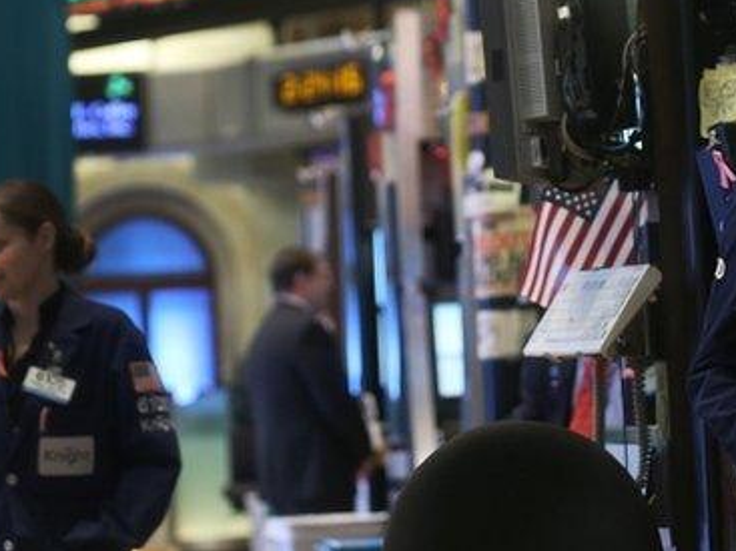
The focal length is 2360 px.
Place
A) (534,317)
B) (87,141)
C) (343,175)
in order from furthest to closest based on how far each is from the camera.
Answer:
(87,141), (343,175), (534,317)

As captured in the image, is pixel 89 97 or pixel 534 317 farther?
pixel 89 97

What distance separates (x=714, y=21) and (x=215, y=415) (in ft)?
41.1

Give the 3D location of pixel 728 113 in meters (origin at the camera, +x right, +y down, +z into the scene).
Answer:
(0.69, -0.31, 4.48)

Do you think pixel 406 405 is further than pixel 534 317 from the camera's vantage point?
Yes

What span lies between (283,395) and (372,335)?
1149 mm

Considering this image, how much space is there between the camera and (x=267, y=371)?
10.2 metres

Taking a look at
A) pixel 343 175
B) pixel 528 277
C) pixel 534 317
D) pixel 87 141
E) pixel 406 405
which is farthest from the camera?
pixel 87 141

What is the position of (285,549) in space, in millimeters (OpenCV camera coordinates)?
(-265, 888, 7673)

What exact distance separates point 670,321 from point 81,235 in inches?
58.7

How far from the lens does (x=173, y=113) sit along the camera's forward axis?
54.3 ft

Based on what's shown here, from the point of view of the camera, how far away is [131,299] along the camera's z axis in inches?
721

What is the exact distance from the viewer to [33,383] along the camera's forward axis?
502 centimetres

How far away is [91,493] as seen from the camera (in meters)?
5.04

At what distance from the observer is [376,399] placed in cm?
1129

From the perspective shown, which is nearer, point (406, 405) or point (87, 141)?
point (406, 405)

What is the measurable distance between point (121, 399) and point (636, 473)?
111 centimetres

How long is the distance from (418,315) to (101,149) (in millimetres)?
7143

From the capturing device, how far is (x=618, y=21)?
4725 mm

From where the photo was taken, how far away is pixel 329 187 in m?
13.4

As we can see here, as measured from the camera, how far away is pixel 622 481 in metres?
3.58

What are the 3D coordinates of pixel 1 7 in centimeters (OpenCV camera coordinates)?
(-165, -121, 1067)

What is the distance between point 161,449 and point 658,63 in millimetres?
1343
